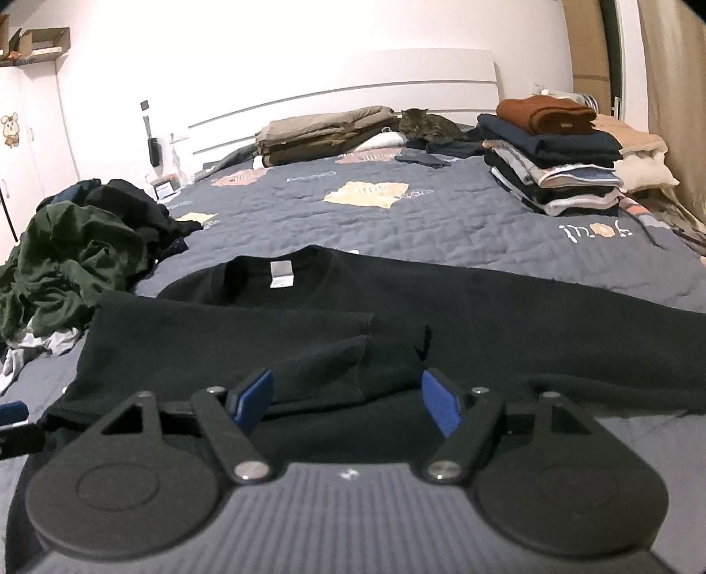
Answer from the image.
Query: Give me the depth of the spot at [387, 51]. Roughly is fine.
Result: The camera is 1.34m from the spot at [387, 51].
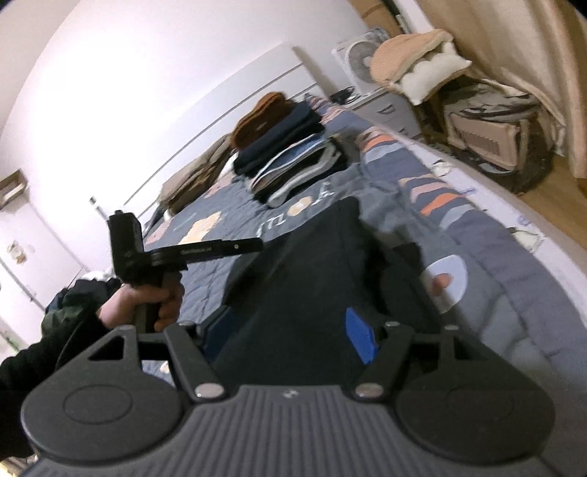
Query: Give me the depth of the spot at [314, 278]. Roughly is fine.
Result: The camera is 0.29m from the spot at [314, 278].
